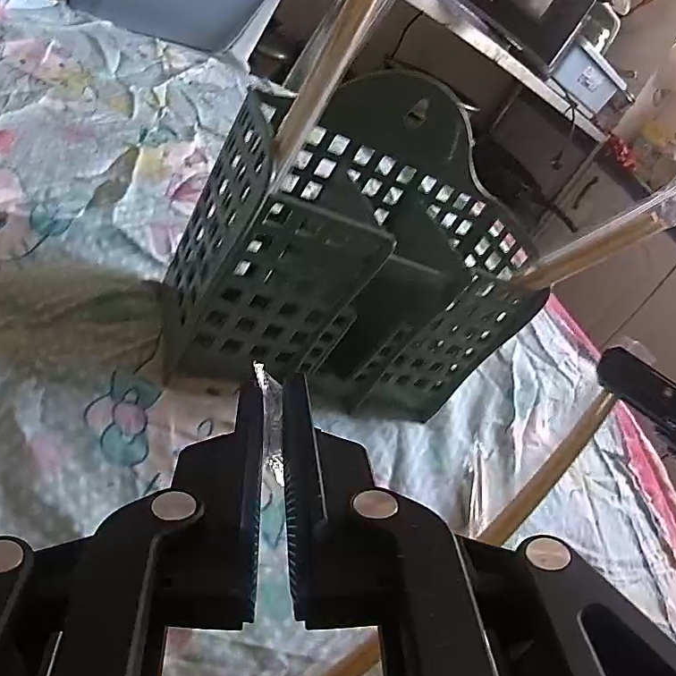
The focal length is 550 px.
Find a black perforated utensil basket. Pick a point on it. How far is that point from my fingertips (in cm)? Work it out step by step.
Where the fingertips would meet: at (260, 413), depth ≈ 13.1 cm
Black perforated utensil basket: at (365, 274), depth ≈ 23.0 cm
Forward = object depth − fingertip depth = 23.0 − 13.1 = 9.9 cm
Right of the fingertips ≈ 4.4 cm
Down from the fingertips ≈ -3.3 cm
Straight-line distance = √(forward² + right² + down²) = √(9.9² + 4.4² + (-3.3)²) = 11.3 cm
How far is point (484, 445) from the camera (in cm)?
32.7
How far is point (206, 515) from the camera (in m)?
0.076
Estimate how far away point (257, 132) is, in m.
0.216
